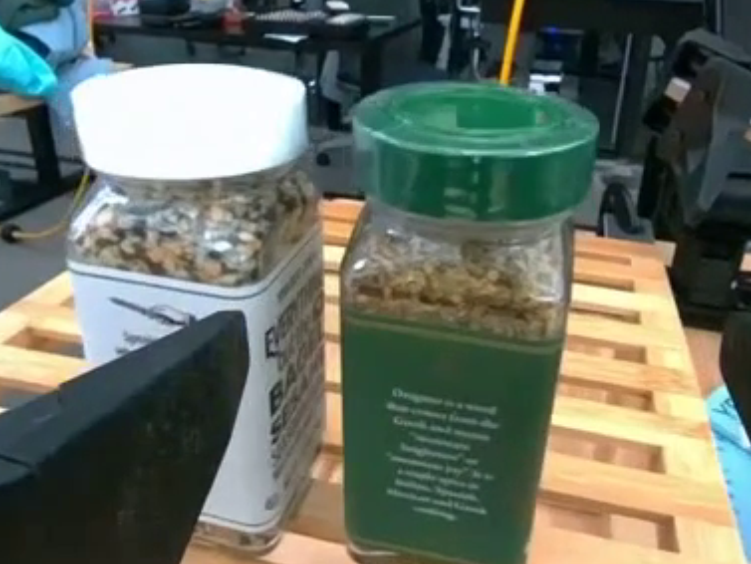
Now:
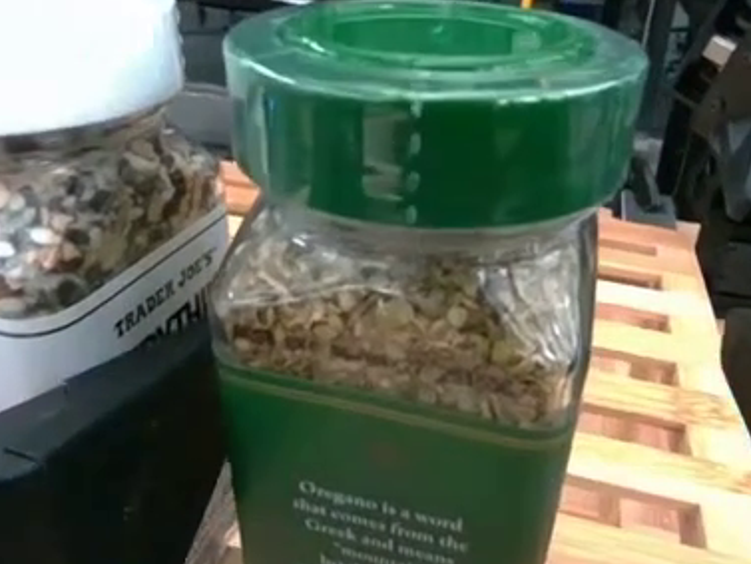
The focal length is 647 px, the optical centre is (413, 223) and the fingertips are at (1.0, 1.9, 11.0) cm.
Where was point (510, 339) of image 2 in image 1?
[524, 288]
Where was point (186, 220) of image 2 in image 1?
[307, 227]
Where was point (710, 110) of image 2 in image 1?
[671, 139]
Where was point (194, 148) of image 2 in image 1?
[309, 181]
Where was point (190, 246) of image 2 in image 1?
[309, 245]
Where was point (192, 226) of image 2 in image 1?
[310, 232]
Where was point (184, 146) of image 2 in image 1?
[306, 180]
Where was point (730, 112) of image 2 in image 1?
[687, 141]
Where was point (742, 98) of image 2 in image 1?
[696, 129]
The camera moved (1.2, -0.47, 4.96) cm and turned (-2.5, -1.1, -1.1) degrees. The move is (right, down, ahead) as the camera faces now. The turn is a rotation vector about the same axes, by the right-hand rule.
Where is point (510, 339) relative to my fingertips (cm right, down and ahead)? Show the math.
Same point in image 1: (524, 288)
Lens distortion: small
With the camera's turn undone = (524, 288) rotated by (2.5, 1.1, 1.1) degrees = (535, 262)
Disparity in y = 262 − 339 = -77 px
Pixels from centre = 262 − 223 = 39 px
Depth = (focal length × move down − pixels from centre × move ahead) ÷ disparity = (647 × (-0.47) − 39 × 4.96) ÷ (-77) = (-304.09 − 193.44) ÷ (-77) = -497.53 ÷ (-77) = 6.5 cm
Right of the camera = (x − centre x) × depth ÷ focal length = (510 − 413) × 6.5 ÷ 647 = 1.0 cm
Down from the camera = (y − centre y) × depth ÷ focal length = (339 − 223) × 6.5 ÷ 647 = 1.2 cm
Offset = (right, down, depth) − fingertips = (1.0, 1.2, 6.5) − (1.0, 1.9, 11.0) = (0.0, -0.7, -4.5) cm
Is that point where the fingertips would close? no
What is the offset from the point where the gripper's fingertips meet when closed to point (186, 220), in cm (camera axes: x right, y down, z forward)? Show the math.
Same point in image 1: (307, 227)
Lens distortion: small
With the camera's turn undone = (307, 227) rotated by (2.5, 1.1, 1.1) degrees = (320, 197)
Disparity in x = 320 − 186 = 134 px
Pixels from centre = 320 − 413 = -93 px
Depth = (focal length × move right − pixels from centre × move ahead) ÷ disparity = (647 × 1.2 − (-93) × 4.96) ÷ 134 = (776.4 − (-461.28)) ÷ 134 = 1237.68 ÷ 134 = 9.2 cm
Right of the camera = (x − centre x) × depth ÷ focal length = (186 − 413) × 9.2 ÷ 647 = -3.2 cm
Down from the camera = (y − centre y) × depth ÷ focal length = (220 − 223) × 9.2 ÷ 647 = 0.0 cm
Offset = (right, down, depth) − fingertips = (-3.2, 0.0, 9.2) − (1.0, 1.9, 11.0) = (-4.2, -1.9, -1.8) cm
Is that point where the fingertips would close? no
